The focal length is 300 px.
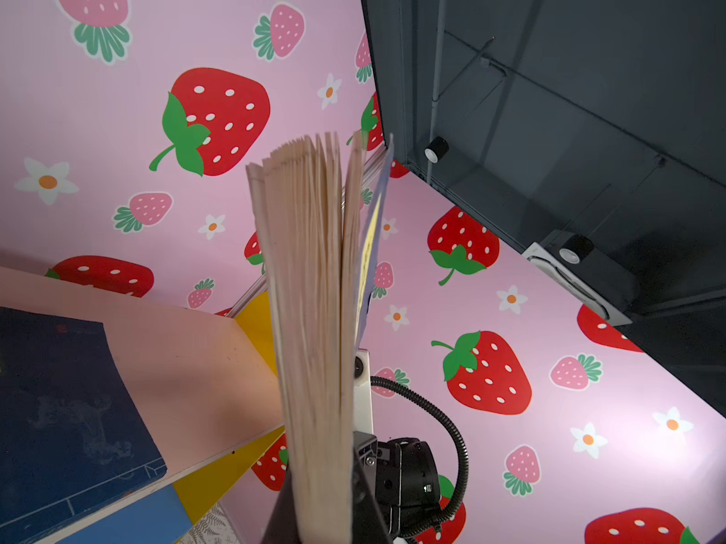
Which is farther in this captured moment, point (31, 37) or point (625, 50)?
point (625, 50)

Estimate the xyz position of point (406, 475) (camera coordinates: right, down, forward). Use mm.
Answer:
(42, 191, 303)

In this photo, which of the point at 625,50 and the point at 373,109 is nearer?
the point at 373,109

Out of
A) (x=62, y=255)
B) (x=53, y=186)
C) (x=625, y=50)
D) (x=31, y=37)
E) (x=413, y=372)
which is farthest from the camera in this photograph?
(x=625, y=50)

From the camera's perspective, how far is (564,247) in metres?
2.587

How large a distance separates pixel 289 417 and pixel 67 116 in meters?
0.480

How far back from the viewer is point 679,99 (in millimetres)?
2330

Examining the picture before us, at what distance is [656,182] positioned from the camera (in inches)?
109.20

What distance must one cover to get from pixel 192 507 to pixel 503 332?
706 millimetres

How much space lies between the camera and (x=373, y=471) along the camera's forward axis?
0.850ft

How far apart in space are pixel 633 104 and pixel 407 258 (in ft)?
8.915

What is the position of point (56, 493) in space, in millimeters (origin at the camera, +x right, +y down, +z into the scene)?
(-154, 104, 129)

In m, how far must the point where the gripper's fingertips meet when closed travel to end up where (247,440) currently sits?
0.274

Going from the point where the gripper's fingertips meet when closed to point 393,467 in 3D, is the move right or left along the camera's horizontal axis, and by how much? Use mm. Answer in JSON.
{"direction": "right", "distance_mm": 38}

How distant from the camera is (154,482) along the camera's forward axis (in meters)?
0.182

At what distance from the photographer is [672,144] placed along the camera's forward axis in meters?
2.525

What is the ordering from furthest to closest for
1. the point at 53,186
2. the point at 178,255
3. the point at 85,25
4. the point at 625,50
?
1. the point at 625,50
2. the point at 178,255
3. the point at 53,186
4. the point at 85,25

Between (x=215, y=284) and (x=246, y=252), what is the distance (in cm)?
10.9

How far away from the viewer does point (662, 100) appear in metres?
2.397

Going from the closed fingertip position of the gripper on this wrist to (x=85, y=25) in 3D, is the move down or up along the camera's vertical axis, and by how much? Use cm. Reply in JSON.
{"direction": "up", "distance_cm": 30.5}

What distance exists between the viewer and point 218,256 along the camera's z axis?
2.232 ft

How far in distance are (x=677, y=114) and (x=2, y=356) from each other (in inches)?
132.76

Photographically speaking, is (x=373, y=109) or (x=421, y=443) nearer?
(x=421, y=443)

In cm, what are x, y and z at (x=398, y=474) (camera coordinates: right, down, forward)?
(3.0, 17.0, 27.0)

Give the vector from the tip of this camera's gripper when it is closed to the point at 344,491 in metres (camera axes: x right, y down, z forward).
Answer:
(0.008, -0.010, -0.026)

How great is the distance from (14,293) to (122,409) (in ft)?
0.385

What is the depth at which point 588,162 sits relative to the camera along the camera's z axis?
3.064 meters
